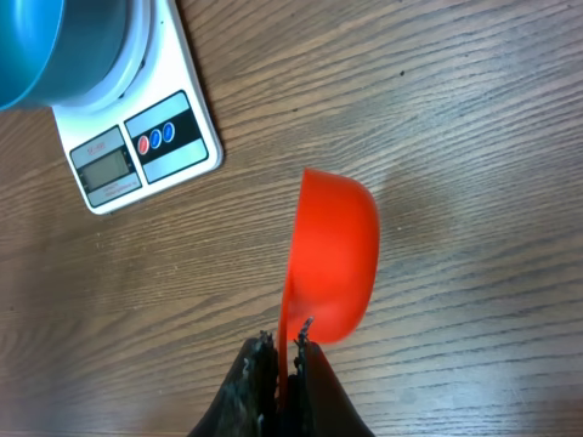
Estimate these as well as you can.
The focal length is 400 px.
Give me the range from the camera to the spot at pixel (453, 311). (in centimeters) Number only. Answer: 25.2
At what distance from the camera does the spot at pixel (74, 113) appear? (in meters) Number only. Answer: 0.339
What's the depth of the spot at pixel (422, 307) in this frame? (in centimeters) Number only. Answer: 26.0
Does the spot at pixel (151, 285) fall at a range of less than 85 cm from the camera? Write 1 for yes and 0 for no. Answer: 1
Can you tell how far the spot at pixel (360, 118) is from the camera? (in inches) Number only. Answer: 10.4
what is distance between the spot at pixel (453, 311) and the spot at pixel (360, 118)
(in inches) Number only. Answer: 5.5
